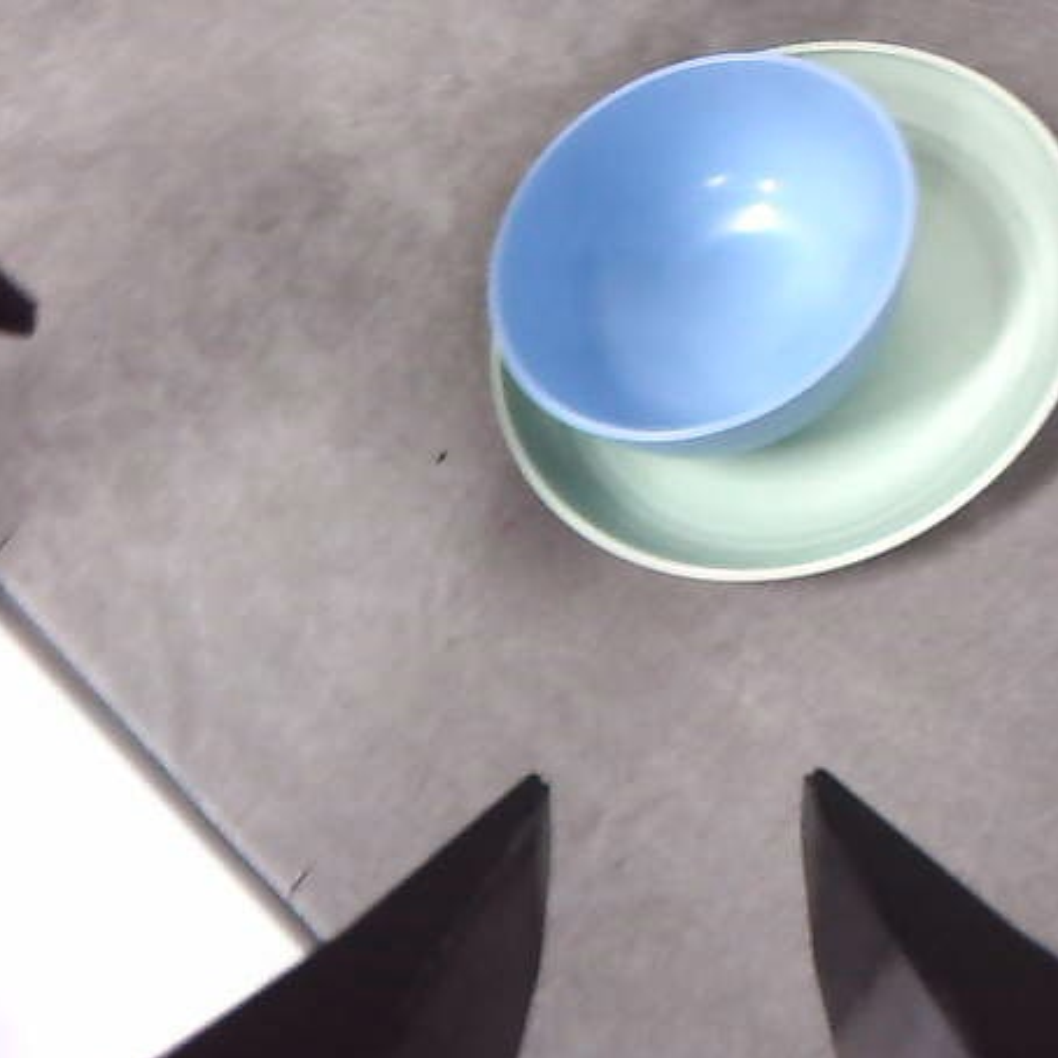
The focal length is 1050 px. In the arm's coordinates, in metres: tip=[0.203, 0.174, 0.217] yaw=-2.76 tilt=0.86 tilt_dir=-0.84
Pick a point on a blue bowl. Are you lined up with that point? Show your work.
Blue bowl: at (704, 245)
Going straight down, the gripper lands at: (922, 938)
Gap right in the picture ≈ -0.053 m
Gap up in the picture ≈ 0.233 m
Picture right, in the arm's axes = (cos(yaw), sin(yaw)) = (cos(-2.76), sin(-2.76)) = (-0.928, -0.372)
Picture up, in the arm's axes = (-sin(yaw), cos(yaw)) = (0.372, -0.928)
Move = gap right × picture right + gap up × picture up = -0.053 × (-0.928, -0.372) + 0.233 × (0.372, -0.928) = (0.136, -0.197) m
New position = tip + move = (0.203, 0.174) + (0.136, -0.197) = (0.339, -0.023) m
Distance to move = √(0.136² + (-0.197)²) = 0.239 m
Lined up (within 0.02 m)? 0.239 ≥ 0.02, so no
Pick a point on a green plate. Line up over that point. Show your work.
Green plate: at (968, 350)
Going straight down, the gripper lands at: (922, 938)
Gap right in the picture ≈ 0.031 m
Gap up in the picture ≈ 0.175 m
Picture right, in the arm's axes = (cos(yaw), sin(yaw)) = (cos(-2.76), sin(-2.76)) = (-0.928, -0.372)
Picture up, in the arm's axes = (-sin(yaw), cos(yaw)) = (0.372, -0.928)
Move = gap right × picture right + gap up × picture up = 0.031 × (-0.928, -0.372) + 0.175 × (0.372, -0.928) = (0.036, -0.174) m
New position = tip + move = (0.203, 0.174) + (0.036, -0.174) = (0.239, 0.000) m
Distance to move = √(0.036² + (-0.174)²) = 0.178 m
Lined up already (within 0.02 m)? 0.178 ≥ 0.02, so no
